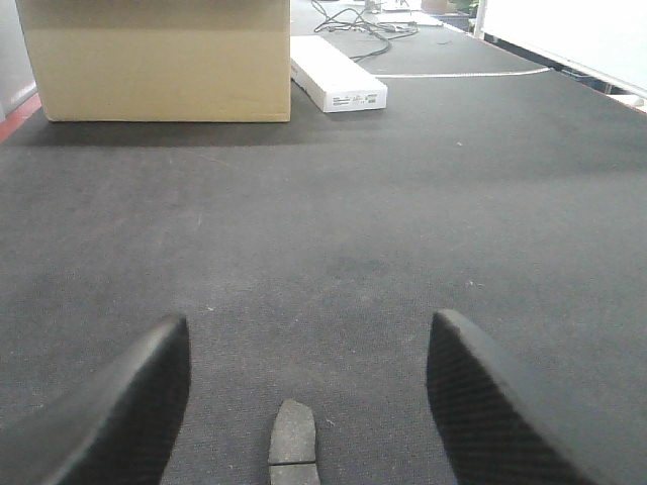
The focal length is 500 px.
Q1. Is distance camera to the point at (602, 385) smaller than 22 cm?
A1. no

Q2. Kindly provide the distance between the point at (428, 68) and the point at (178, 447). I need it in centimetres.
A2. 125.6 cm or so.

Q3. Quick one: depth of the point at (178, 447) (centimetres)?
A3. Its depth is about 36.4 cm.

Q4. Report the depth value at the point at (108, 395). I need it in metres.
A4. It's roughly 0.081 m from the lens.

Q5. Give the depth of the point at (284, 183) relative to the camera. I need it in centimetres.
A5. Somewhere near 74.4 cm.

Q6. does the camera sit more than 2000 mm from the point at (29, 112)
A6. no

